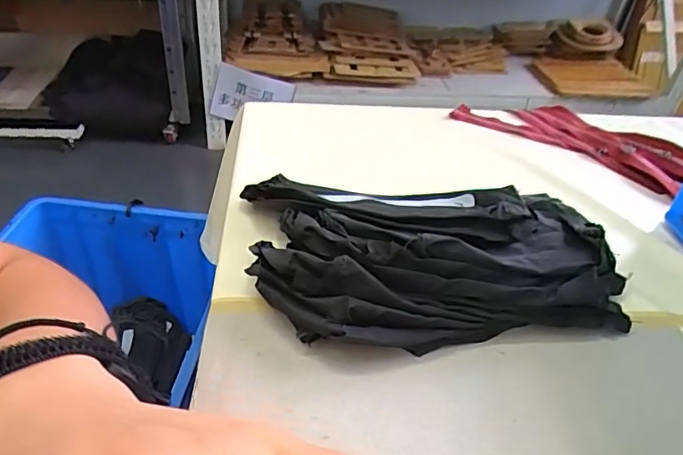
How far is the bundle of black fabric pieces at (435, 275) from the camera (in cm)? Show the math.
Edges: (253, 260), (626, 280)
Actual size ≈ 29.3 cm
Size in pixels = √((626 − 253)² + (280 − 260)²) = 374 px
Focal length ≈ 510 px
Distance = focal length × actual size / size in pixels = 510 × 29.3 / 374 = 40.0 cm
